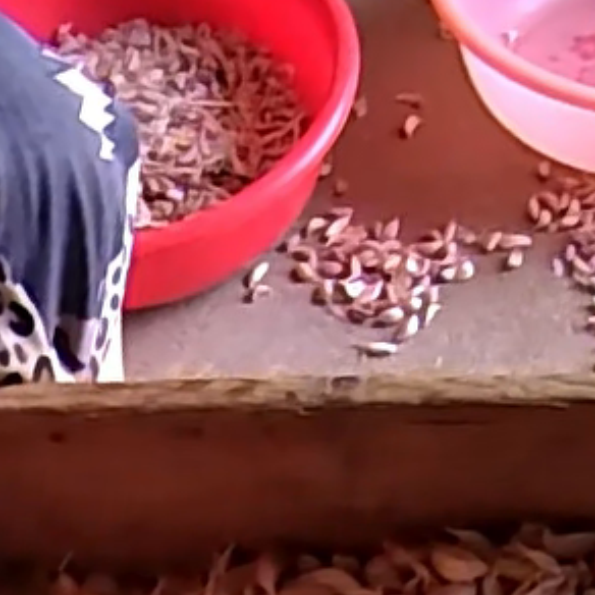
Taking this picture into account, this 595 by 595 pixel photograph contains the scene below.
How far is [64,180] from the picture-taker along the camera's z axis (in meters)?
0.333

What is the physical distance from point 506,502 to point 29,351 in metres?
0.145

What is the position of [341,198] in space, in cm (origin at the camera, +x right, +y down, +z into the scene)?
(3.7, -8.2, 95.9)

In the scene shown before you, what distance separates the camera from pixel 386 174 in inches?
38.54

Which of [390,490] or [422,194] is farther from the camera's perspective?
[422,194]

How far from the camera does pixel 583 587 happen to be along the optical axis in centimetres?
33.3

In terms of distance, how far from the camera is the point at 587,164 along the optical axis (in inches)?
35.36

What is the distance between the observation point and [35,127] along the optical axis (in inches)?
12.67

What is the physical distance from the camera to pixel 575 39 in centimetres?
104.2

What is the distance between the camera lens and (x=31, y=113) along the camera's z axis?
1.056 feet

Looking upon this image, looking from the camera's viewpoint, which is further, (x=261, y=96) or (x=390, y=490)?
(x=261, y=96)

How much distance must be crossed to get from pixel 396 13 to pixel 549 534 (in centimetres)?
84.7

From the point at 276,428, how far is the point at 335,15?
0.637 metres

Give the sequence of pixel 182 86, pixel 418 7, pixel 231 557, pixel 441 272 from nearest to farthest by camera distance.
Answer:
pixel 231 557 → pixel 441 272 → pixel 182 86 → pixel 418 7

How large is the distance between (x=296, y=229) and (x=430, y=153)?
145 mm

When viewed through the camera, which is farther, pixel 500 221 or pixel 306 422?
pixel 500 221

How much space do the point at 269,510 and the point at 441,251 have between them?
1.879 feet

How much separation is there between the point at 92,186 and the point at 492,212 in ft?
2.029

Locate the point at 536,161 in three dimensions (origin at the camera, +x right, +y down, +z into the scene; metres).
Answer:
(0.200, -0.113, 0.950)

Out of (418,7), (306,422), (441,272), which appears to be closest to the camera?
(306,422)

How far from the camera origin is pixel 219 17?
102.4cm

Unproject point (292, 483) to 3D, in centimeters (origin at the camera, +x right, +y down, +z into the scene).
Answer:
(-0.1, 5.4, 33.4)

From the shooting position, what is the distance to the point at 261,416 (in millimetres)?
313
